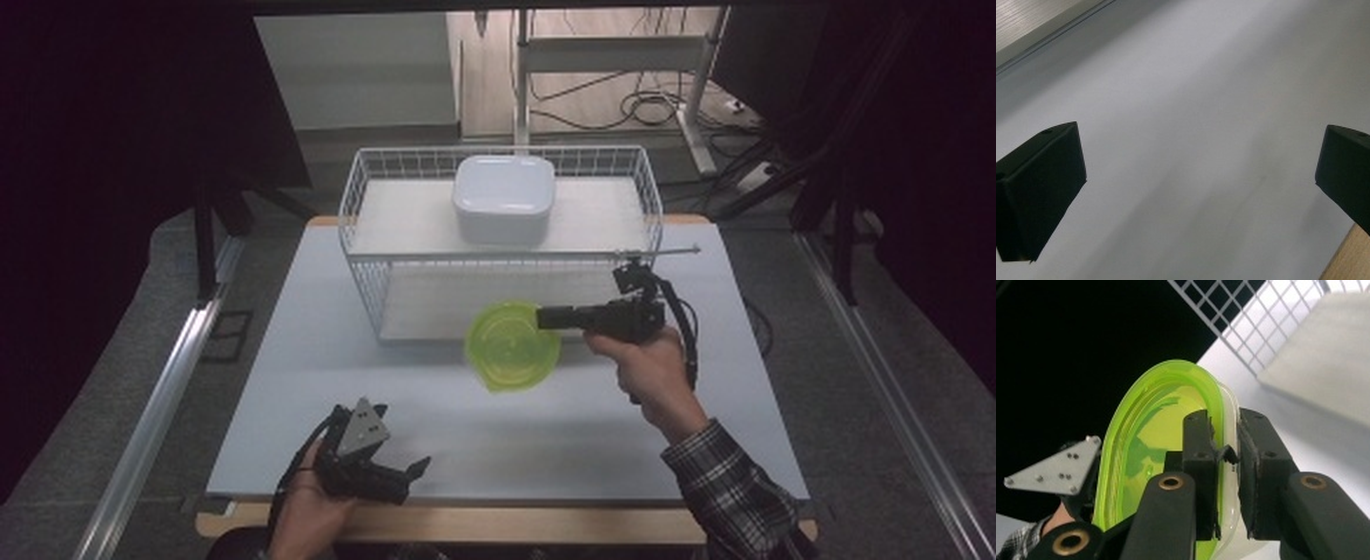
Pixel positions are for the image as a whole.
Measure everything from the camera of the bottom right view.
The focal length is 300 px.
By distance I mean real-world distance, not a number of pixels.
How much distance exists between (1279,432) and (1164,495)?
0.29 m

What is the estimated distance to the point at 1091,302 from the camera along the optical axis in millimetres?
1016

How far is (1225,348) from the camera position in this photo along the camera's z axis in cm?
52.0

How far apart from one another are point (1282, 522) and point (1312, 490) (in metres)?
0.01

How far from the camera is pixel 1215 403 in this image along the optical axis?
0.12 m

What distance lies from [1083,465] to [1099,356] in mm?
862

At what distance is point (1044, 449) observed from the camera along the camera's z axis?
1.14 metres

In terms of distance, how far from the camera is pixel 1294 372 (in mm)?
350

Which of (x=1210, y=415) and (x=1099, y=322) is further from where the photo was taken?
(x=1099, y=322)

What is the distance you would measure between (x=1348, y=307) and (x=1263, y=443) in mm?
344

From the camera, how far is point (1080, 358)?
1.07 m

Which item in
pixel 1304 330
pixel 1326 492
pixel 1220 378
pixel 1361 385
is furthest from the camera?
pixel 1220 378

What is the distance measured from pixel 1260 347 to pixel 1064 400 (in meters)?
0.84

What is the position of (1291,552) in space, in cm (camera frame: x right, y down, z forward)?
(2.6, 3.2, 7.0)

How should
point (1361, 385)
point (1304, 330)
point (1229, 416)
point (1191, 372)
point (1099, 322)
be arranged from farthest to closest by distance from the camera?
point (1099, 322)
point (1304, 330)
point (1361, 385)
point (1191, 372)
point (1229, 416)

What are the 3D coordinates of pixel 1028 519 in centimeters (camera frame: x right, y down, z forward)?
(-61.5, 39.6, 122.3)

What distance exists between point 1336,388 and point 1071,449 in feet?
0.89

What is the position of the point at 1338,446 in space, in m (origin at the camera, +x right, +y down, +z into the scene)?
(0.149, 0.025, 0.279)

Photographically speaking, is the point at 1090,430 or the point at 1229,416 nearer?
the point at 1229,416

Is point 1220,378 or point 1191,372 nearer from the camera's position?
point 1191,372

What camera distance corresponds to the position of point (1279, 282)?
1.675ft

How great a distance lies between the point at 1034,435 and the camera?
1.10 meters

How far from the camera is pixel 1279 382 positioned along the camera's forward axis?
0.36 meters
